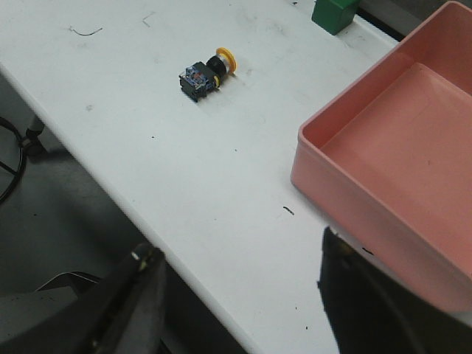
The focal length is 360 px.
To reach the pink bin @ <382, 162>, the hand has to go right.
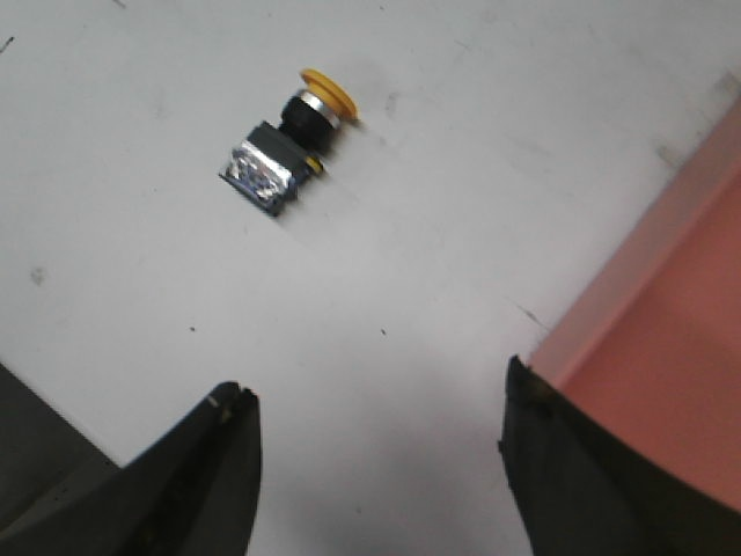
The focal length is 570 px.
To reach the yellow cap @ <320, 86>, the hand has to go left.
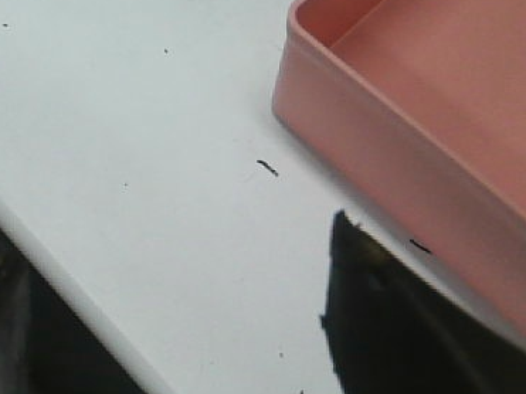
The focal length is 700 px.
To reach the pink bin @ <450, 75>, the hand has to go right.
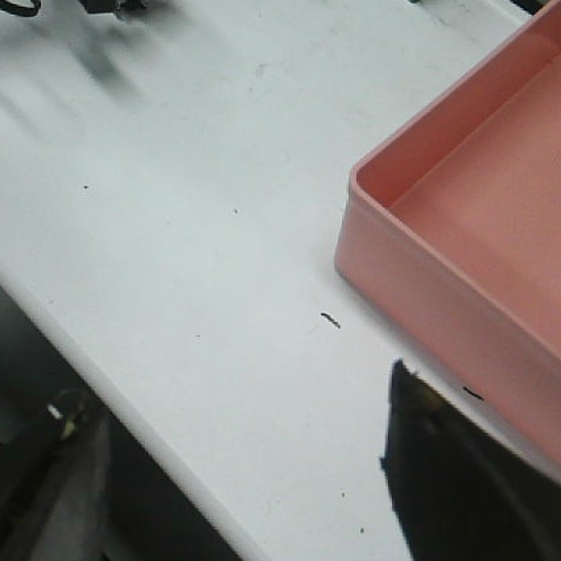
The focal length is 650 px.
To reach the pink bin @ <500, 230>, the hand has to go right.
